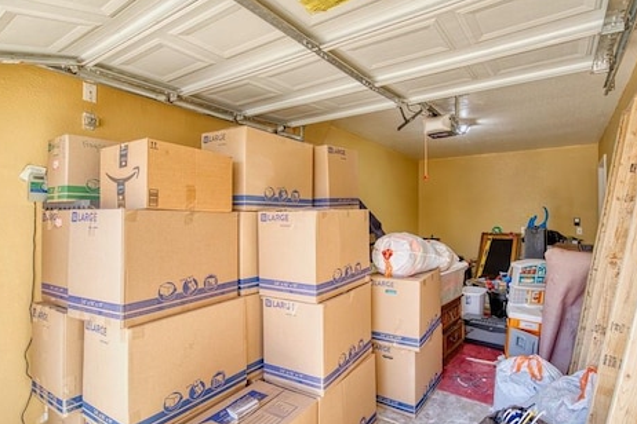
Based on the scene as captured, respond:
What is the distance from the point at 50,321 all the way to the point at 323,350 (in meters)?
1.35

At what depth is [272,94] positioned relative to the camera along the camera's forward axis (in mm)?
2489

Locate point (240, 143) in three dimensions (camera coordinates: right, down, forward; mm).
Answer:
(-463, -407, 2075)

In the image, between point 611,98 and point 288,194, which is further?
point 611,98

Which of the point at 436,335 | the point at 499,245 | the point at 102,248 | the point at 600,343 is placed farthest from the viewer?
the point at 499,245

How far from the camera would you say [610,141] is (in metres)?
3.48

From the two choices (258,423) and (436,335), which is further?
(436,335)

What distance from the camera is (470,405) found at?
2.38 meters

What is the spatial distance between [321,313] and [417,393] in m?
1.10

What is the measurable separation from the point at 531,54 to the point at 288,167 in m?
1.55

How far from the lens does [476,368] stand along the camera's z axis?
9.71 ft

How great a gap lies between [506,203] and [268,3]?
17.2ft

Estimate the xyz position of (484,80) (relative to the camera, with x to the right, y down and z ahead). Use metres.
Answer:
(1.08, -0.85, 2.20)

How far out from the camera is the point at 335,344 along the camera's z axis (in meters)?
1.85

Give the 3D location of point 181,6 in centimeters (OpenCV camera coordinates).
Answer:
(-54, -81, 138)

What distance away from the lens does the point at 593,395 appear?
1.43 m

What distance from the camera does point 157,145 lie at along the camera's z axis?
1.60 metres

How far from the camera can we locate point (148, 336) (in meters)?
1.42

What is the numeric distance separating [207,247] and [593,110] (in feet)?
12.6

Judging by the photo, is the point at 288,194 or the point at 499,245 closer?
the point at 288,194

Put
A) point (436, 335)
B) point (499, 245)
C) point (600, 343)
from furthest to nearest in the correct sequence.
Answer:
point (499, 245), point (436, 335), point (600, 343)

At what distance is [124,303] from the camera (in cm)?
139

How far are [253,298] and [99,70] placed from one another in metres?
1.55
